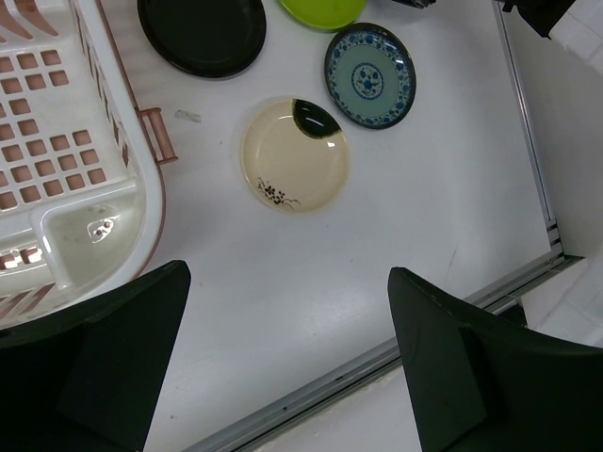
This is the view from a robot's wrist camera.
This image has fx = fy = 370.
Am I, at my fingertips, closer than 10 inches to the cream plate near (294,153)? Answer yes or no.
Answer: no
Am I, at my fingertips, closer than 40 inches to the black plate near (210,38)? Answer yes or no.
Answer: yes
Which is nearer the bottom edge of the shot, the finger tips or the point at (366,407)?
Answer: the point at (366,407)
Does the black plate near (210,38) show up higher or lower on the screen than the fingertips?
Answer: higher
